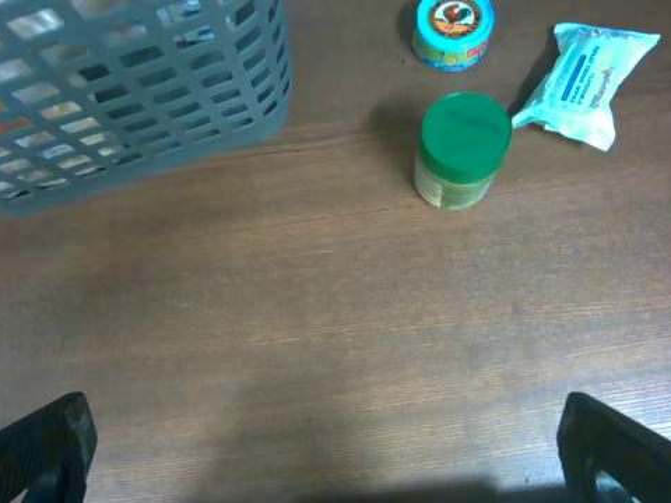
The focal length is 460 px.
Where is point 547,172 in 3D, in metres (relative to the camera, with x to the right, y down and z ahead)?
(0.191, -0.071, 0.410)

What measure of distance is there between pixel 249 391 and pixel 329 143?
0.241m

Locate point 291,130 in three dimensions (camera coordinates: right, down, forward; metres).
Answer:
(-0.044, -0.120, 0.449)

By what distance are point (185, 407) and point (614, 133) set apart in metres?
0.435

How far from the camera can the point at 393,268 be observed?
0.401m

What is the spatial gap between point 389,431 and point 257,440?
0.108 m

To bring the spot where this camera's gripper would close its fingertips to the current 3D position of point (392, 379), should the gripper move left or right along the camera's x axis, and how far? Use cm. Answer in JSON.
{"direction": "right", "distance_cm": 4.8}

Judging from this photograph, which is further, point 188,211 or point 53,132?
point 188,211

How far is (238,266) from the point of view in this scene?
1.366ft

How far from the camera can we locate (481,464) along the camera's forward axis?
35.0 centimetres

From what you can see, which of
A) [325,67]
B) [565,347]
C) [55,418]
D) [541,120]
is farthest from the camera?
[325,67]

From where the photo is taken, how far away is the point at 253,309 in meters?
0.404

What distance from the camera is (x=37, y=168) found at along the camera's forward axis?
375 millimetres

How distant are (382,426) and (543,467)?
12.4 centimetres

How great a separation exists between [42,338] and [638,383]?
51.3 centimetres

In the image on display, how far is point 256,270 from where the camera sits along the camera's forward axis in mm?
413

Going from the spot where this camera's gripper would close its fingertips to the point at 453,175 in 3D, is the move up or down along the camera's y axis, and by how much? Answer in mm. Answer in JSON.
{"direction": "up", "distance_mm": 91}

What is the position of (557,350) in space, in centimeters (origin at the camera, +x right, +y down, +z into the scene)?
(17.9, 8.0, 36.8)

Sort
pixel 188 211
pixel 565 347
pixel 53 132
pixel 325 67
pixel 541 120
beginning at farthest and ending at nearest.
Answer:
pixel 325 67, pixel 188 211, pixel 541 120, pixel 565 347, pixel 53 132

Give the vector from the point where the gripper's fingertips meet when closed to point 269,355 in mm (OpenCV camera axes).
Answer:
(-56, 55, 296)

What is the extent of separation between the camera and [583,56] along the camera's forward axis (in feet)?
1.323

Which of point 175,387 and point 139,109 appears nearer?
point 139,109

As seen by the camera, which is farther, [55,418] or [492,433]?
[492,433]

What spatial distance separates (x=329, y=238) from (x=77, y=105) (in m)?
0.222

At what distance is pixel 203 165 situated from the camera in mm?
448

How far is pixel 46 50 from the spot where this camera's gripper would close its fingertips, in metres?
0.283

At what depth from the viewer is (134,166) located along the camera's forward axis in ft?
1.391
